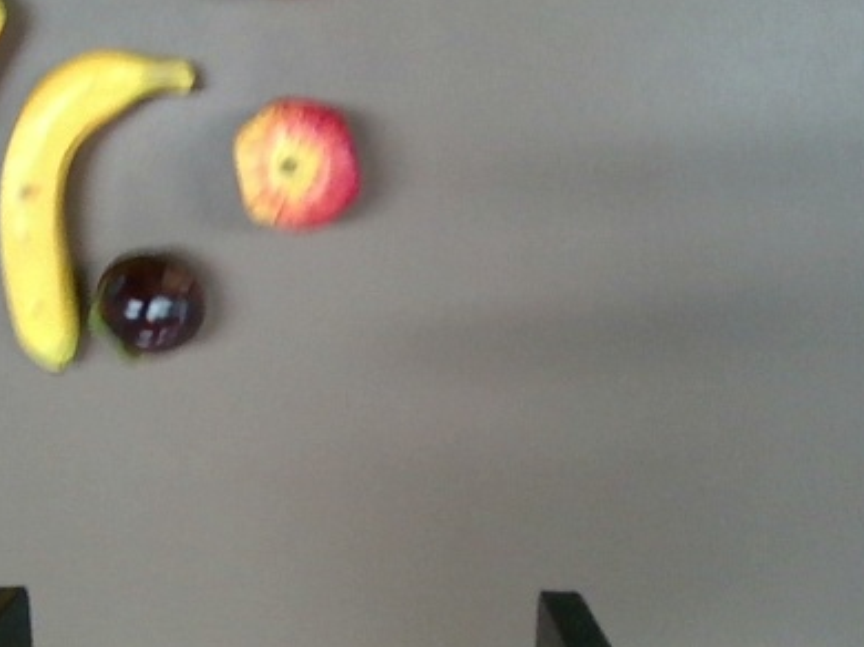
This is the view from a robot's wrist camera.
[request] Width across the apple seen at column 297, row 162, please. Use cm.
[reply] Best guess: 6 centimetres.
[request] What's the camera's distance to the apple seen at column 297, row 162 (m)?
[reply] Approximately 0.44 metres.
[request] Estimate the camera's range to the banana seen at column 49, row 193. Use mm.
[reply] That's 474 millimetres.
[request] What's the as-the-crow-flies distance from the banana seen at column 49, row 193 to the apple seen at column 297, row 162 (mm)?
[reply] Looks like 144 millimetres.
